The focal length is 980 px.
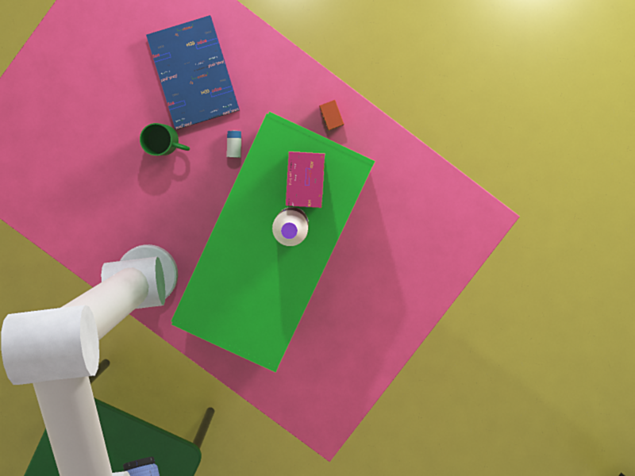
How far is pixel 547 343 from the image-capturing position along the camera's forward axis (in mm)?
3241

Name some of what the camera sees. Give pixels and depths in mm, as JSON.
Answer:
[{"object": "jar", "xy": [142, 467], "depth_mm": 1989}, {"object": "mug", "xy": [159, 140], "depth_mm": 2304}]

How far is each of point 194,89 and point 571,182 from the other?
4.764 feet

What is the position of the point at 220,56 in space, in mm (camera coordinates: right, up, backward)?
(-224, 418, -2267)

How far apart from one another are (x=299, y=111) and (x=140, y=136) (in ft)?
1.23

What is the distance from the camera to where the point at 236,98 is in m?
2.29

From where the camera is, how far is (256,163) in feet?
6.55

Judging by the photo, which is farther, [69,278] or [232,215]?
[69,278]

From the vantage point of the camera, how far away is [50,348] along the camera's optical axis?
1428 mm

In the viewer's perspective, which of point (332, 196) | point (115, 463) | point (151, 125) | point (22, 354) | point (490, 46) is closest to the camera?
point (22, 354)

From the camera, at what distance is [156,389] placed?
3254 mm

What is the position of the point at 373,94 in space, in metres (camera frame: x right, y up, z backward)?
(0.180, 0.464, -3.172)

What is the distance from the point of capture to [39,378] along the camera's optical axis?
4.763 ft

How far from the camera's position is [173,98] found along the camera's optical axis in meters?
2.27

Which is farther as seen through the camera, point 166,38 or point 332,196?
point 166,38

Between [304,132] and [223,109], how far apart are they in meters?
0.35

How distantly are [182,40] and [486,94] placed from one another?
124.6 centimetres

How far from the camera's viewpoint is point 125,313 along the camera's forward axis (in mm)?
1862
